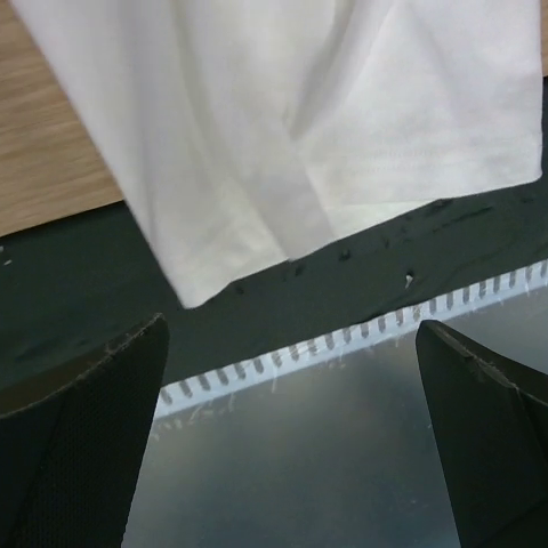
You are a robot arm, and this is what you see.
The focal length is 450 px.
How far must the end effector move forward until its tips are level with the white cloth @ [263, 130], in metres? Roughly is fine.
0.09 m
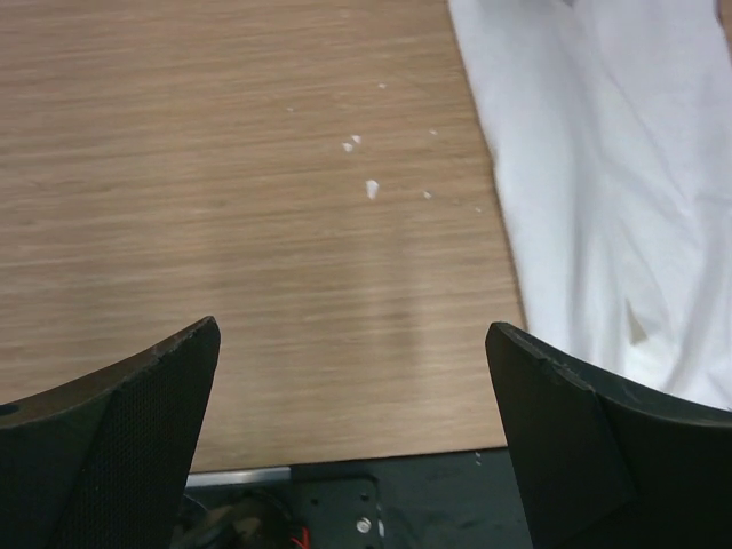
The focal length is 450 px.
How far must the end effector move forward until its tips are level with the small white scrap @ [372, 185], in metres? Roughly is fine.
0.22 m
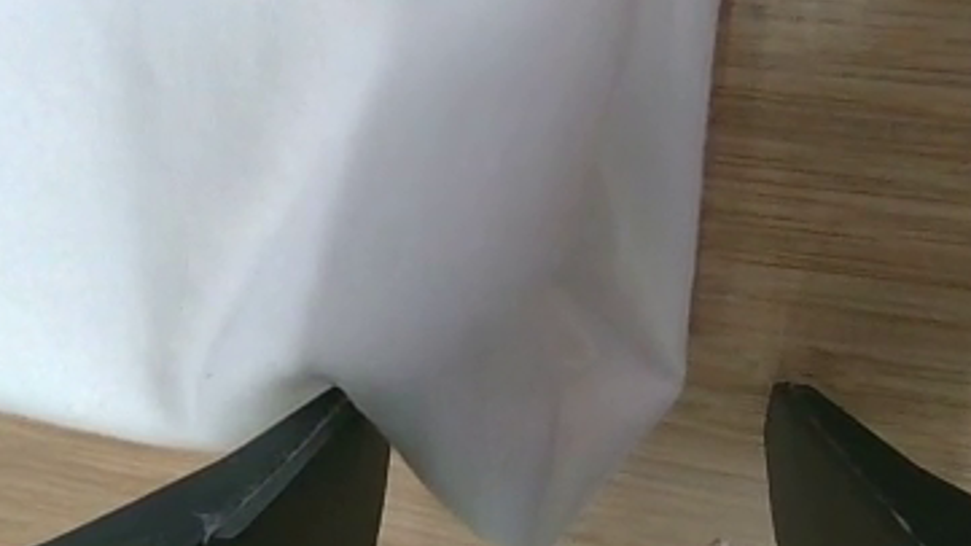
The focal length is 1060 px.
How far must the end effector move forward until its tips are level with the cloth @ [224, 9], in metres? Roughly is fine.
0.03 m
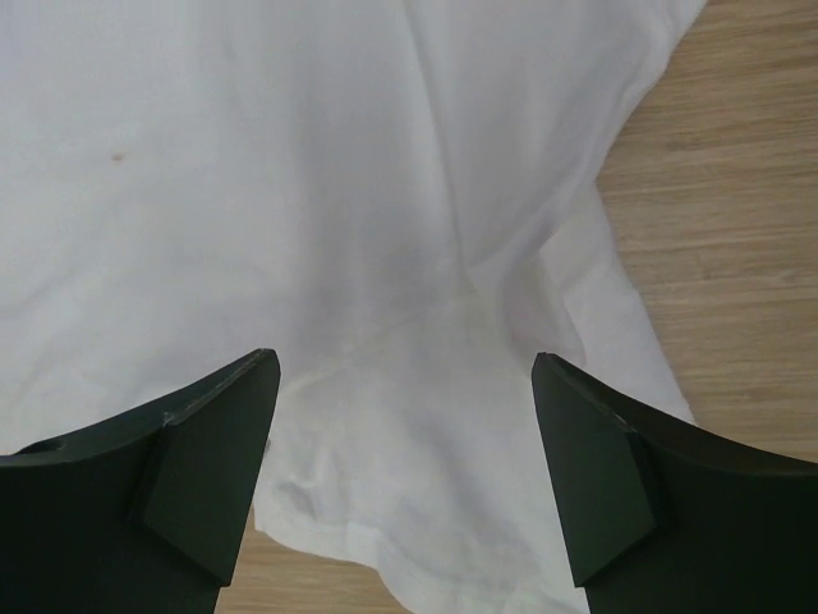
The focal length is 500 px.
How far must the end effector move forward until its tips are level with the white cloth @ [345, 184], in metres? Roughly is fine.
0.08 m
